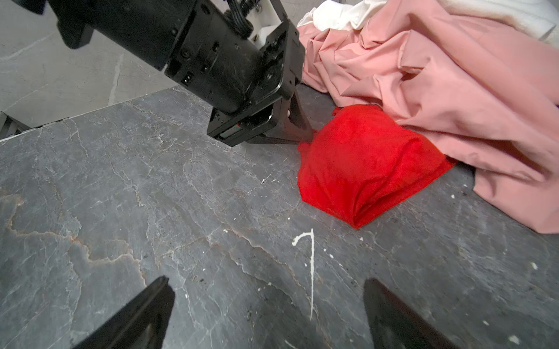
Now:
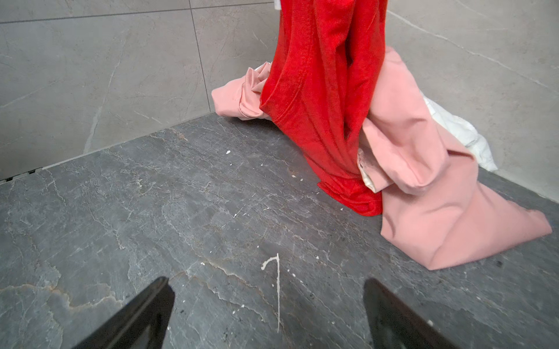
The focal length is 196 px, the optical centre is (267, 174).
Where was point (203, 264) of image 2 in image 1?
[225, 232]
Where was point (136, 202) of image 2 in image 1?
[156, 158]
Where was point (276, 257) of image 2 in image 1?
[310, 233]
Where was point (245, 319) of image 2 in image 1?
[272, 299]
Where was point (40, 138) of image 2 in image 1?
[65, 86]
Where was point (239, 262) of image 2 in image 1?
[266, 233]
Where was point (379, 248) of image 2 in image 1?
[443, 236]
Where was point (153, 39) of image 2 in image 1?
out of view
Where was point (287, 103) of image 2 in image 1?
moved
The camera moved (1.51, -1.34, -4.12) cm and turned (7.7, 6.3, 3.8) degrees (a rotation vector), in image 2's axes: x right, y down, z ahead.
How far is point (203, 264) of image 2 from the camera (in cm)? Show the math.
In image 1: (225, 232)
Lens distortion: small
Without the rotation = (225, 232) rotated by (-7.7, -6.3, -3.8) degrees = (204, 268)
Parallax in y = 268 - 264 = 4 px, too small to triangulate
Depth by eye ~ 22.2 cm
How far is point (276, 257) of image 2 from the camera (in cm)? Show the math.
In image 1: (310, 233)
Lens distortion: small
Without the rotation = (310, 233) rotated by (-7.7, -6.3, -3.8) degrees = (294, 259)
Parallax in x = 294 - 276 = 18 px
Pixels from centre = 294 - 267 = 27 px
Depth = (focal length * move right - pixels from centre * move ahead) / parallax = (196 * 1.51 - 27 * (-4.12)) / 18 = (295.96 - (-111.24)) / 18 = 407.2 / 18 = 22.6 cm
